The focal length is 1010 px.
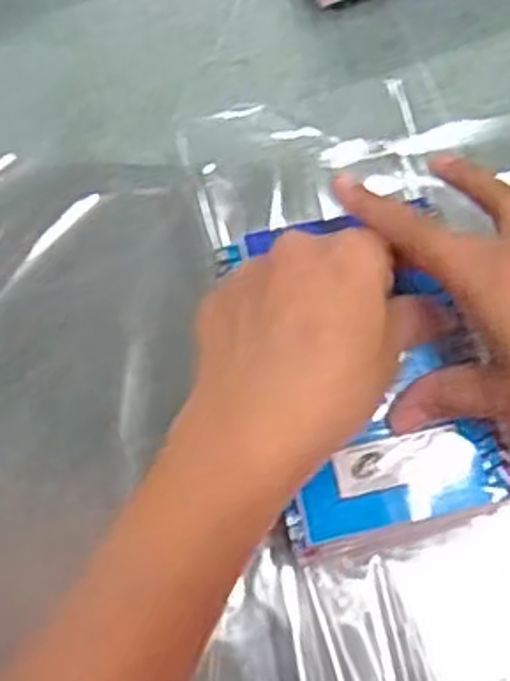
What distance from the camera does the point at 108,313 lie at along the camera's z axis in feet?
1.58

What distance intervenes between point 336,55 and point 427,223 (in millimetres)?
185

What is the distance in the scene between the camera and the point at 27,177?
50.2 centimetres

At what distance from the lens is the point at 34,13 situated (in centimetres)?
53.2

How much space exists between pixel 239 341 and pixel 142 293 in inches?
6.11

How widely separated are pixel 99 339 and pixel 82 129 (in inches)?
4.35

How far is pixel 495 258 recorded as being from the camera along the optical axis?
353mm

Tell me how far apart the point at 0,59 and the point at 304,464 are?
31.4 cm

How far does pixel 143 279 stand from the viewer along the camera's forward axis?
1.587 feet

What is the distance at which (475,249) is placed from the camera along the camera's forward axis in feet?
1.16

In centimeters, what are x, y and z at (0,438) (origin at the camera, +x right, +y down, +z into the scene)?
(-11.6, 4.4, 47.4)

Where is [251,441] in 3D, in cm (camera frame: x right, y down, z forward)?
(-0.1, 3.1, 31.6)

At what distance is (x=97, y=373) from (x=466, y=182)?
193 mm

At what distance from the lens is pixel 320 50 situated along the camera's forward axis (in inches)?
20.24

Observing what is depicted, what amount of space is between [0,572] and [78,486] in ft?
0.16

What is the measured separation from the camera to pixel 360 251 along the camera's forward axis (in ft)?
1.13

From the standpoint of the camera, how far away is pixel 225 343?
34.0cm

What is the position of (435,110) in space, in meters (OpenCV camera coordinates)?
(0.089, -0.115, 0.493)
